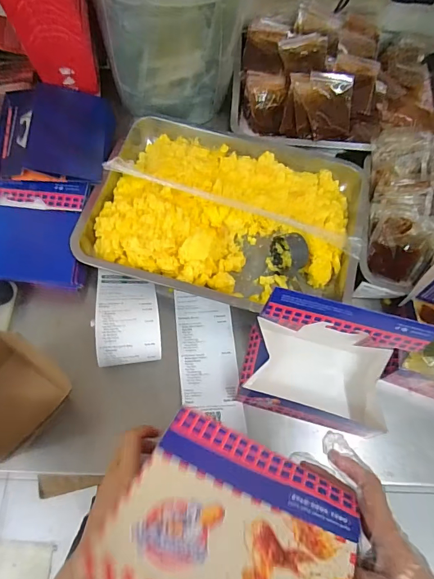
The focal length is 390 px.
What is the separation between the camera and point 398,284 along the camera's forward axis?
61.2 centimetres

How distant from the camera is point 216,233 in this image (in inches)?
23.39

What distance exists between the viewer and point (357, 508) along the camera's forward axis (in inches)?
12.56

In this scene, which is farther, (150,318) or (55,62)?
(55,62)

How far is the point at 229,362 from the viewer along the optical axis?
1.753ft

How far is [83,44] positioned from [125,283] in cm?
35.7

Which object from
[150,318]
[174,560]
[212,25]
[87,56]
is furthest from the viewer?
[87,56]

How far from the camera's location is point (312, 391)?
550 millimetres

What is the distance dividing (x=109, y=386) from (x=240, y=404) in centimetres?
17.5

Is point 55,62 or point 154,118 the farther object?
point 154,118

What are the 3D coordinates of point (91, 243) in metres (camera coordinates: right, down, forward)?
(-0.188, -0.069, 0.582)

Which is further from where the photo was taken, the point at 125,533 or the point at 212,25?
the point at 212,25

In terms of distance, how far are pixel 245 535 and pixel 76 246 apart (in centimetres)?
41.9

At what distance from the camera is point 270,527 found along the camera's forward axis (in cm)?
29.2

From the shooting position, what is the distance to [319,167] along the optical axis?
0.659 meters

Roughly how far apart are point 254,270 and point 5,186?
38.7 cm

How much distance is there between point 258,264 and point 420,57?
573 mm

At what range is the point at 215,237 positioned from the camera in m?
0.591

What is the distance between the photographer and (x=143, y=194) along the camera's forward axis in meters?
0.584

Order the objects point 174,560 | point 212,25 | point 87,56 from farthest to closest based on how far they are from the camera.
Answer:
point 87,56
point 212,25
point 174,560

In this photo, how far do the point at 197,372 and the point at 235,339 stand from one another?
7.3cm

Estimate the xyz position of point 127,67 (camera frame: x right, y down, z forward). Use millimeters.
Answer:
(-137, -335, 603)

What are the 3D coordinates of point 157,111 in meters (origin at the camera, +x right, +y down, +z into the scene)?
(-0.101, -0.297, 0.664)
